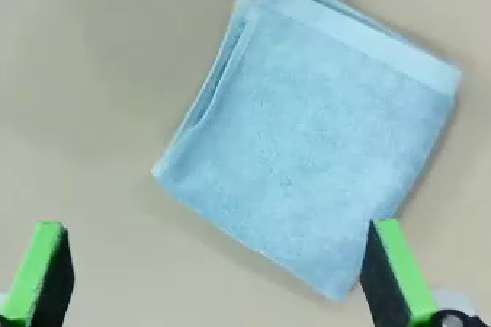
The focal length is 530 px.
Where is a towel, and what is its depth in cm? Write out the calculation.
Pixel: (317, 134)
Endpoints: (208, 76), (408, 192)
Span in the image = sqrt((408 - 208)^2 + (192 - 76)^2) = 231 px
Real span ≈ 17.0 cm
Depth = focal length * real span / span in the image = 530 * 17.0 / 231 = 39.0 cm
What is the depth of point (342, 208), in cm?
34.4
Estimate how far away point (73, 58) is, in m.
0.479
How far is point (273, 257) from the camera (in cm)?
34.8
